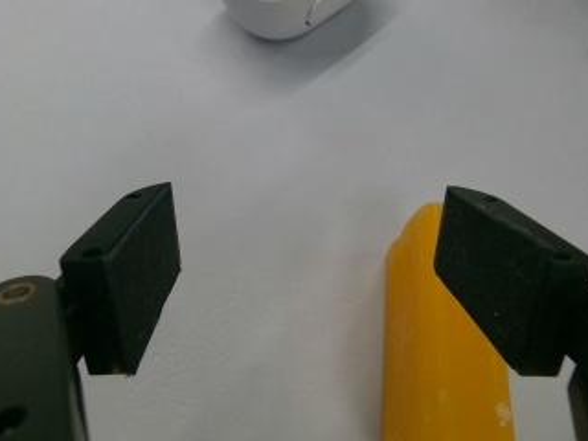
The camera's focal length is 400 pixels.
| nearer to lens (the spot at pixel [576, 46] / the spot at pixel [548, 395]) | The spot at pixel [548, 395] |
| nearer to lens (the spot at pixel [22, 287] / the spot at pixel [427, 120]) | The spot at pixel [22, 287] |
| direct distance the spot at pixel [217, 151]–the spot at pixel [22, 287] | 7.4 inches |
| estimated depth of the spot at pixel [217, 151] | 9.9 inches |
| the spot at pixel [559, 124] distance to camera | 10.8 inches |
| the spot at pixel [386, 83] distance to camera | 11.0 inches |
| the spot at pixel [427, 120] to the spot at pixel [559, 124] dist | 3.6 inches |
